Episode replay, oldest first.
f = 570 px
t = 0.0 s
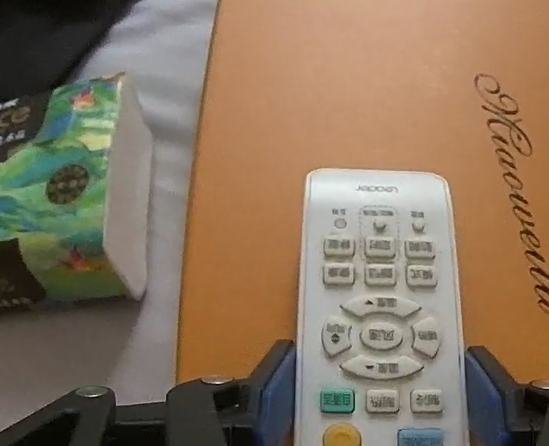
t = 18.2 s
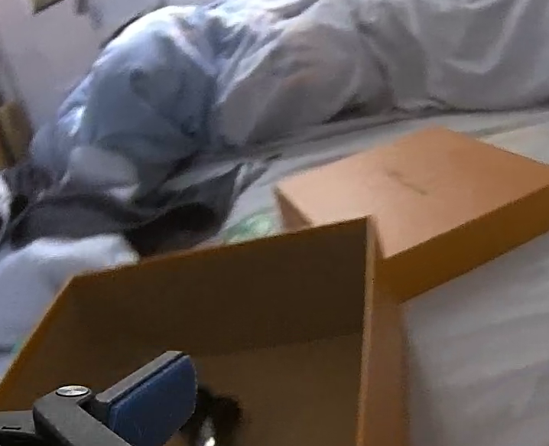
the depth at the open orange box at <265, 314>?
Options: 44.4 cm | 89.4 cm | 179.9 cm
44.4 cm
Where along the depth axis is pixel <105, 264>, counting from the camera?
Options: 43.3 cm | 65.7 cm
65.7 cm
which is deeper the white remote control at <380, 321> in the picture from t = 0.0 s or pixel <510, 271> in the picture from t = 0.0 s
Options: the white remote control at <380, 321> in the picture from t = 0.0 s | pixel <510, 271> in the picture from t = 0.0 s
pixel <510, 271> in the picture from t = 0.0 s
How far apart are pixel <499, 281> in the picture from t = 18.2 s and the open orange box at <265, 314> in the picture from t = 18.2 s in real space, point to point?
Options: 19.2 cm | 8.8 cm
19.2 cm
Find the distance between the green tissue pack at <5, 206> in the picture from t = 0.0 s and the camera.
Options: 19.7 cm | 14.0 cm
19.7 cm
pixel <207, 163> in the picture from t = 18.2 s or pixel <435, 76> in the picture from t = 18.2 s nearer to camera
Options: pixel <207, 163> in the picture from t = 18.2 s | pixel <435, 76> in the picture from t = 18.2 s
pixel <435, 76> in the picture from t = 18.2 s
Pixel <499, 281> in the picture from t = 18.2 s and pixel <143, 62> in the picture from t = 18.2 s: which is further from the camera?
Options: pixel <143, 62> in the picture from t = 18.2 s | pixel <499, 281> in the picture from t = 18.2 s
pixel <143, 62> in the picture from t = 18.2 s
